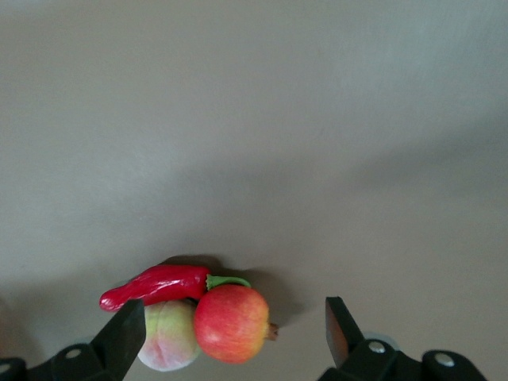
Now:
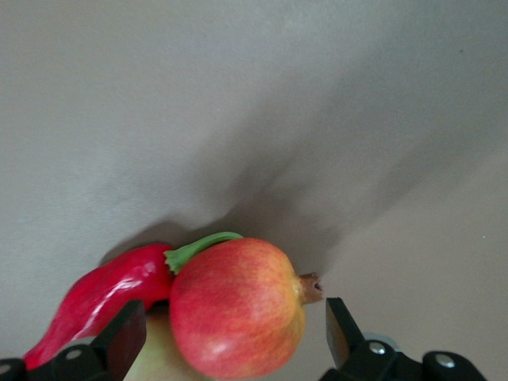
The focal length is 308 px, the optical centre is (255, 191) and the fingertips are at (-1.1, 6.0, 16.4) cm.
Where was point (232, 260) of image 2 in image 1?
[240, 300]
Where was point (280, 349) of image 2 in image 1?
[243, 354]
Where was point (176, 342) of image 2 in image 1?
[194, 325]
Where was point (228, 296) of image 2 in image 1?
[231, 317]
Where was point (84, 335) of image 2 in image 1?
[148, 298]
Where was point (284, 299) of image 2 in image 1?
[256, 331]
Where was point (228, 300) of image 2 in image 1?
[231, 319]
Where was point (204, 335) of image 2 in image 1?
[212, 329]
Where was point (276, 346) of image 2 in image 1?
[242, 351]
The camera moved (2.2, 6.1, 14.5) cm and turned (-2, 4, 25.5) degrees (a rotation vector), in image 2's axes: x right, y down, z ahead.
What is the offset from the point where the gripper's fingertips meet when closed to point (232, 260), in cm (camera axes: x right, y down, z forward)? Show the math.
Match in image 1: (240, 300)
Lens distortion: small
Corrected for the turn = (240, 300) rotated by (2, -4, -25.5) degrees = (265, 289)
Parallax in x = 265 - 232 = 33 px
Pixels from centre = 265 - 255 = 10 px
Depth = (focal length × move right - pixels from centre × move ahead) / parallax = (308 × 2.2 - 10 × 14.5) / 33 = (677.6 - 145) / 33 = 532.6 / 33 = 16.1 cm
Right of the camera = (x - centre x) × depth / focal length = (232 - 255) × 16.1 / 308 = -1.2 cm
Down from the camera = (y - centre y) × depth / focal length = (260 - 191) × 16.1 / 308 = 3.6 cm
Offset = (right, down, depth) - fingertips = (-1.2, 3.6, 16.1) - (-1.1, 6.0, 16.4) = (-0.1, -2.4, -0.3) cm
Would closing now pinch that exact spot? no
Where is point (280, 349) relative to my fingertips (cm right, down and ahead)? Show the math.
Match in image 1: (243, 354)
Lens distortion: small
Corrected for the turn = (243, 354) rotated by (2, -4, -25.5) degrees = (290, 335)
Parallax in y = 335 - 349 = -14 px
Pixels from centre = 335 - 191 = 144 px
Depth = (focal length × move down - pixels from centre × move ahead) / parallax = (308 × 6.1 - 144 × 14.5) / (-14) = (1878.8 - 2088) / (-14) = -209.2 / (-14) = 14.9 cm
Right of the camera = (x - centre x) × depth / focal length = (280 - 255) × 14.9 / 308 = 1.2 cm
Down from the camera = (y - centre y) × depth / focal length = (349 - 191) × 14.9 / 308 = 7.6 cm
Offset = (right, down, depth) - fingertips = (1.2, 7.6, 14.9) - (-1.1, 6.0, 16.4) = (2.3, 1.6, -1.5) cm
Would closing now pinch that exact spot? maybe
